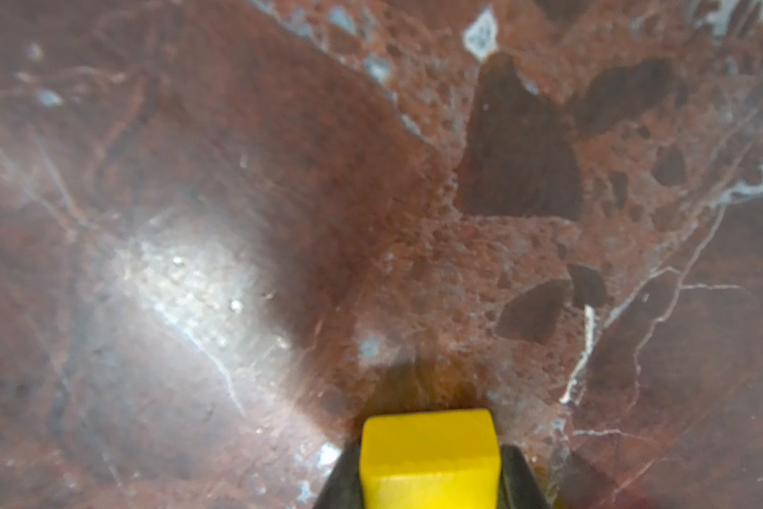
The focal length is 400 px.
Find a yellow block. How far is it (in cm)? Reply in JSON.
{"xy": [429, 457], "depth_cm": 8.3}
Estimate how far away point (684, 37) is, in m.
0.07
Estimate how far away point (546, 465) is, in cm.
11.0
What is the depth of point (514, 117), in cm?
7.0
